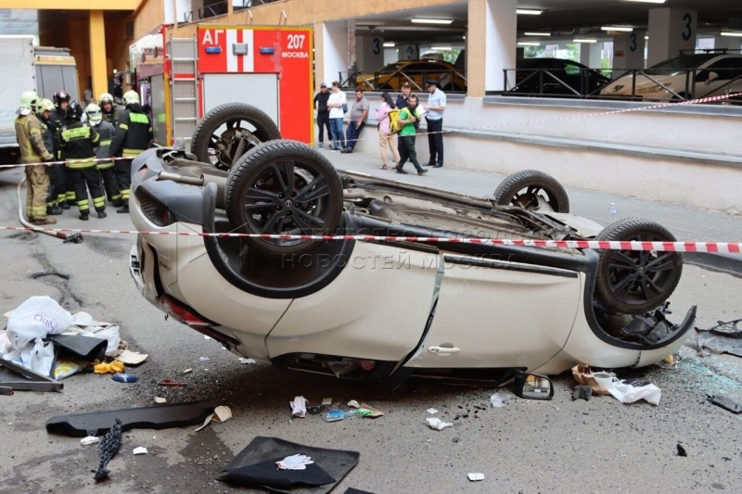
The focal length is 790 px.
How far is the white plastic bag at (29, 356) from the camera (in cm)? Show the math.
Endpoints: (2, 354), (53, 375)
Real span ≈ 36.8 cm
Span in the image = √((53 - 2)² + (375 - 354)²) = 55 px
Distance = focal length × real span / span in the image = 790 × 36.8 / 55 = 528.6 cm
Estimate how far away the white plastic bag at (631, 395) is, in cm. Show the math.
Endpoints: (608, 390), (661, 394)
Real span ≈ 33.0 cm
Span in the image = √((661 - 608)² + (394 - 390)²) = 53 px
Distance = focal length × real span / span in the image = 790 × 33.0 / 53 = 491.9 cm
